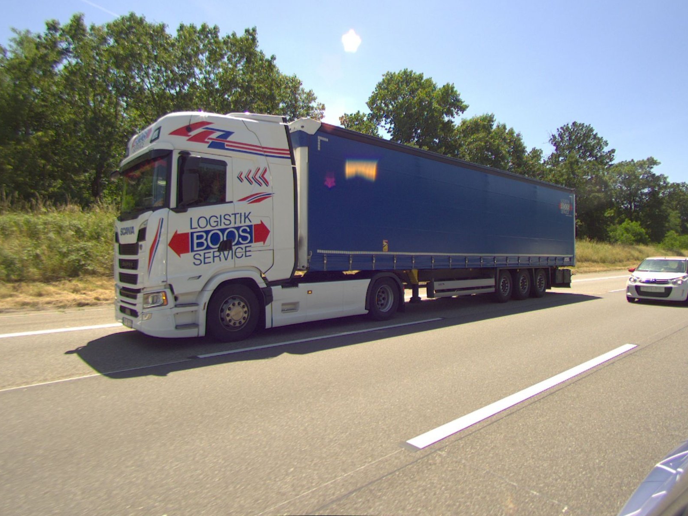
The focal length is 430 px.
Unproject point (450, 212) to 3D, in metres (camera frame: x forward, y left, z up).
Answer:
(11.36, -2.81, 1.15)

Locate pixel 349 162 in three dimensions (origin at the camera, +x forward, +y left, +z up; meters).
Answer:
(8.86, -0.10, 1.90)

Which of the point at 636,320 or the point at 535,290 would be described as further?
the point at 535,290

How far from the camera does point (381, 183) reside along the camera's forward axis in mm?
9544

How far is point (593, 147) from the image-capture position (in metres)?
66.5

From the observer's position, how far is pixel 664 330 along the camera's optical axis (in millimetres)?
8449

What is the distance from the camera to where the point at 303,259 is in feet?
26.6

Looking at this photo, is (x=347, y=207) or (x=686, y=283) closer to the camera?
(x=347, y=207)

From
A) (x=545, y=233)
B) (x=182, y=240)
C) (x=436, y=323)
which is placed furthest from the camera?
(x=545, y=233)

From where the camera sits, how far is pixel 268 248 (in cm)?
759

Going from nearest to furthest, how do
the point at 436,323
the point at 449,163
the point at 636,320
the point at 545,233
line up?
the point at 436,323, the point at 636,320, the point at 449,163, the point at 545,233

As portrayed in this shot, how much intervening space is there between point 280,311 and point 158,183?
3.46 m

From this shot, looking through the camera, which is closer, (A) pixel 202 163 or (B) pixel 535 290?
(A) pixel 202 163

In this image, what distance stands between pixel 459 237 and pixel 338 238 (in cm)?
439

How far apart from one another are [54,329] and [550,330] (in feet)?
32.4

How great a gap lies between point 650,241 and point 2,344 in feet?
283

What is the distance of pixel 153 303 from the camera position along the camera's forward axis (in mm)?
7798

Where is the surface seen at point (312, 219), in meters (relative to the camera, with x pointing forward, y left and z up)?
(8.17, 0.60, 0.72)

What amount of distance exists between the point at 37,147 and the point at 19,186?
10.4 ft

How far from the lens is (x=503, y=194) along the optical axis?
13258 millimetres

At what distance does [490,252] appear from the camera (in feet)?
41.8

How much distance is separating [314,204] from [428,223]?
143 inches

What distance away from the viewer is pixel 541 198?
49.5ft
